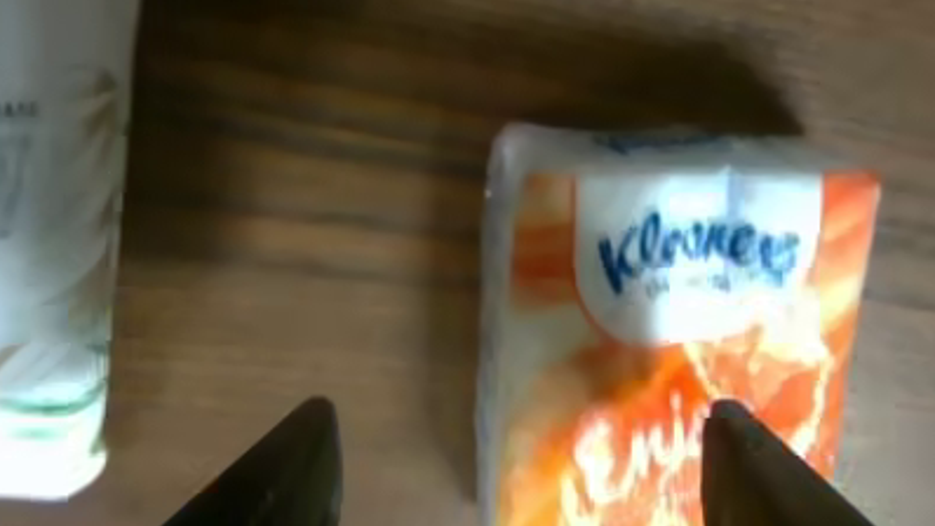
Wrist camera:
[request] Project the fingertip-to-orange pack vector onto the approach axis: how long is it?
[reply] 0.014 m
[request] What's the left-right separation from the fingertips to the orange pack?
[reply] right: 0.021 m
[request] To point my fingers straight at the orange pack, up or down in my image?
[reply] up
